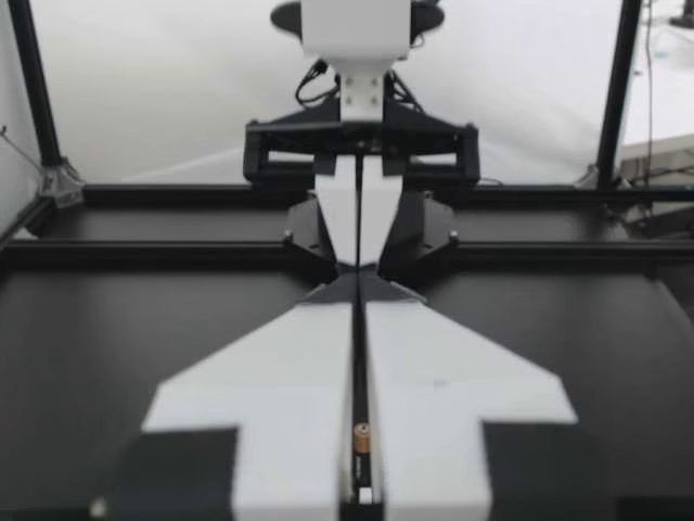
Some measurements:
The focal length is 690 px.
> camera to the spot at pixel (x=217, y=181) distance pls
1.002 m
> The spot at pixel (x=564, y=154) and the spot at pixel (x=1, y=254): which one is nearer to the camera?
The spot at pixel (x=1, y=254)
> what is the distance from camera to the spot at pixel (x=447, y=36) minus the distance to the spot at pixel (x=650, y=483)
0.407 m
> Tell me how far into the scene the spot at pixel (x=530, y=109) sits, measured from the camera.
0.956 m
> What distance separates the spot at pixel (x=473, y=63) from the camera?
0.925 m
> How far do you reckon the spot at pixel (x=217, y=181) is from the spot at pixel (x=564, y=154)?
0.499 m
